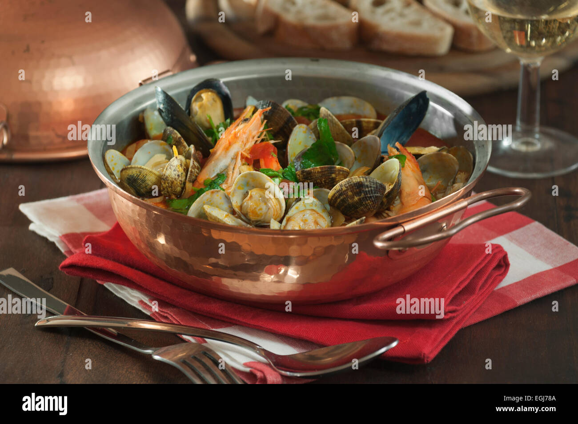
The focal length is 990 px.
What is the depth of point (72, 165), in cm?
79.5
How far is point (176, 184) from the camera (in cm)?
59.6
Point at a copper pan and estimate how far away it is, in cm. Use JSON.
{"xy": [313, 248], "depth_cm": 52.8}
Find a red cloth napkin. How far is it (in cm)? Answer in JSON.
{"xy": [337, 317], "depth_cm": 58.2}
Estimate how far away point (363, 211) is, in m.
0.559
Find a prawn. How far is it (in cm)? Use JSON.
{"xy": [233, 148], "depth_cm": 62.0}
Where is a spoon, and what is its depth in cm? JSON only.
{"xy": [278, 361], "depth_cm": 54.1}
